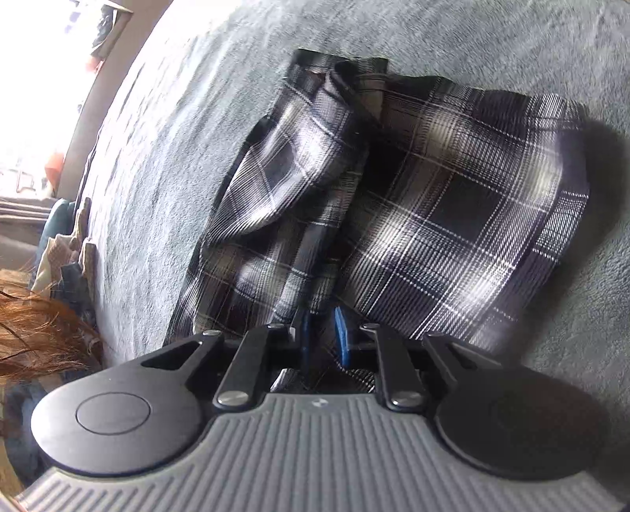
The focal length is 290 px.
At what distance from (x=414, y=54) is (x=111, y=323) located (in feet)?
1.881

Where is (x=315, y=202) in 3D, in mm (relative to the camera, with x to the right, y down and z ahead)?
(1, -27, 154)

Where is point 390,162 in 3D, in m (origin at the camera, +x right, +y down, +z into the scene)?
(0.040, -0.048, 0.145)

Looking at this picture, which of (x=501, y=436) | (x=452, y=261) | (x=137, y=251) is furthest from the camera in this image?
(x=137, y=251)

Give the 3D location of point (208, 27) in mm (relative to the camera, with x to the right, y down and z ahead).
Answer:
(-175, -372, 353)

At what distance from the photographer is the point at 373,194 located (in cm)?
15.0

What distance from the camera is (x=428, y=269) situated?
13.0 cm

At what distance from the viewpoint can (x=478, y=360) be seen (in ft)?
0.233

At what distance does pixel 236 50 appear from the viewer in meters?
0.277

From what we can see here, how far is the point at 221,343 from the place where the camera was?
0.087 meters

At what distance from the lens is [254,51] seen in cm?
25.6

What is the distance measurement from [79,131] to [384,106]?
2.160 meters

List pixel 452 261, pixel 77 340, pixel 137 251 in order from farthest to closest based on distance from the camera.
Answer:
1. pixel 77 340
2. pixel 137 251
3. pixel 452 261

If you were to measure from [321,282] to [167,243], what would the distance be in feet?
0.746

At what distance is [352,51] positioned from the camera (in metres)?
0.182

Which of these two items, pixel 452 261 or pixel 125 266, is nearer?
pixel 452 261

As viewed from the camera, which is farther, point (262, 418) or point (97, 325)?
point (97, 325)

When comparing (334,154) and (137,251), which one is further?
(137,251)

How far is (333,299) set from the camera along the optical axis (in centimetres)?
14.9

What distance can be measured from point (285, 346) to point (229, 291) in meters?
0.086

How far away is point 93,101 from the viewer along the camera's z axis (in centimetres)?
130.2

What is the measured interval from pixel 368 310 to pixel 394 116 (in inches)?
4.12

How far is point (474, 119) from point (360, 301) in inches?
4.37
